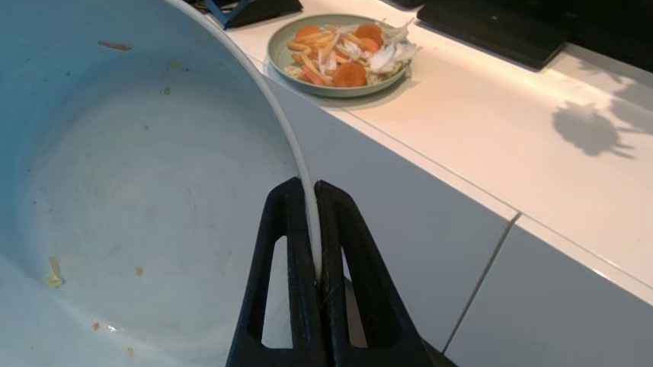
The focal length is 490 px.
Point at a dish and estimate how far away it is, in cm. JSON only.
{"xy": [340, 55], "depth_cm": 65.5}
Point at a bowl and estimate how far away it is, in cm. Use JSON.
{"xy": [280, 55], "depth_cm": 67.9}
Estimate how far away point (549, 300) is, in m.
0.509
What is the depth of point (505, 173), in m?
0.541
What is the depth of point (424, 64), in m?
0.682
